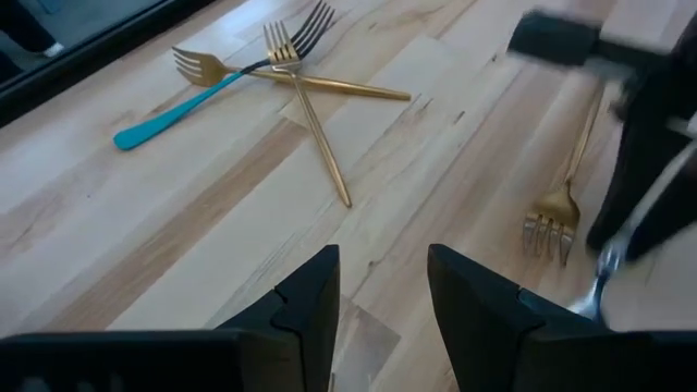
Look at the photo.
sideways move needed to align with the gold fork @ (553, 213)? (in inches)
Right by 4.3 in
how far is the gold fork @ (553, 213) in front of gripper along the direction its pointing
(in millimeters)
97 mm
